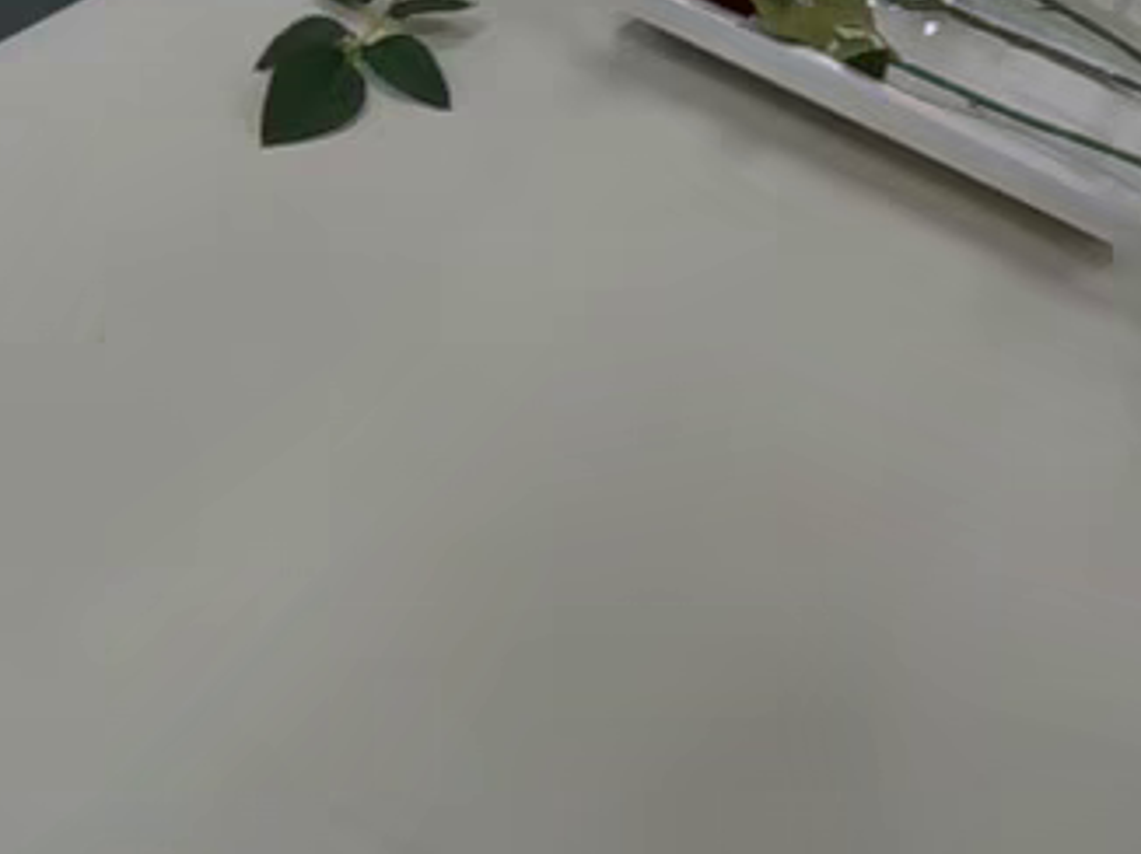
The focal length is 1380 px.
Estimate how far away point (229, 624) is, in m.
0.48
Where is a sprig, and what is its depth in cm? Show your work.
Pixel: (316, 71)
Edges: (267, 48), (445, 85)
Apparent span = sqrt((445 - 267)**2 + (85 - 48)**2) = 182 px
Real span ~ 8.9 cm
Depth = focal length * real span / apparent span = 1380 * 8.9 / 182 = 67.5 cm
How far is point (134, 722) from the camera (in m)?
0.45
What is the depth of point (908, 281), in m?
0.69
